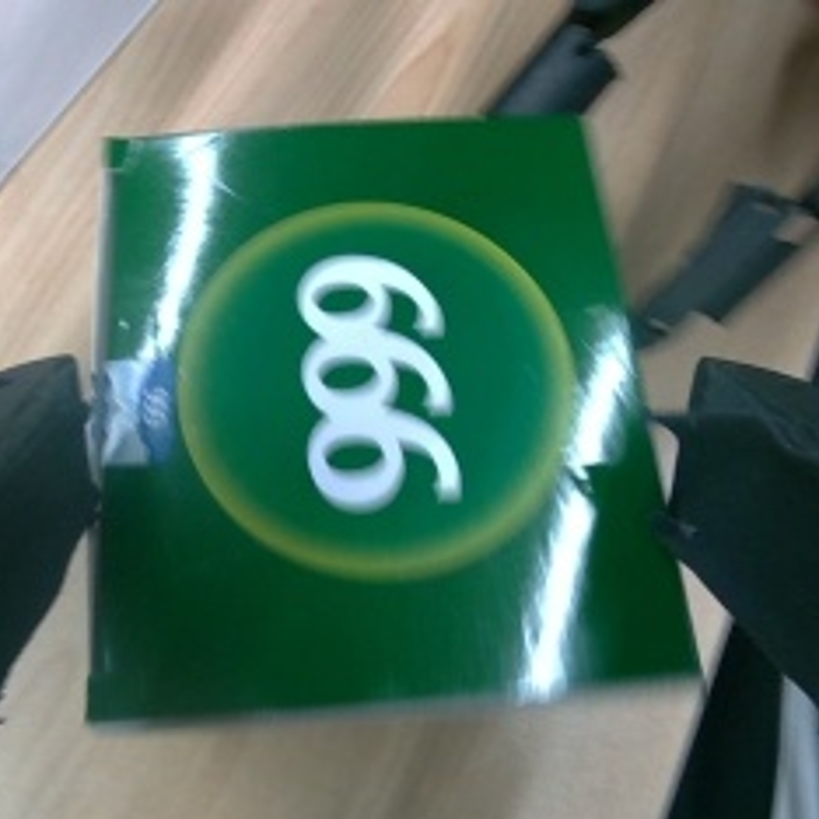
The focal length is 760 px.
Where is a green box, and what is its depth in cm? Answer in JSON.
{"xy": [376, 544], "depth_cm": 9.7}
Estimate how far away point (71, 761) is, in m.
0.158
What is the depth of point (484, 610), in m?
0.095
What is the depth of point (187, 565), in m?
0.097
